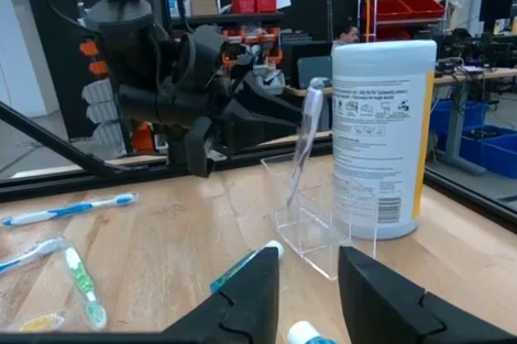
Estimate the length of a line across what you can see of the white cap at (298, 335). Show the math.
True size ~ 2.1 cm
Edge pixels: (290, 343), (311, 326)
Size in the image = sqrt((311 - 290)**2 + (343 - 326)**2) = 27 px
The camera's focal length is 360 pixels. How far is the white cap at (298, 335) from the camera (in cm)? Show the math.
Distance from the camera = focal length * true size / size in the image = 360 * 2.1 / 27 = 28.0 cm
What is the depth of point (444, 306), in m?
0.068
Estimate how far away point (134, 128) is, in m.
0.443
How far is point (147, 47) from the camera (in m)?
0.357
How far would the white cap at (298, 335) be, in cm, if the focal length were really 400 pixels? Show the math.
Distance from the camera = focal length * true size / size in the image = 400 * 2.1 / 27 = 31.1 cm
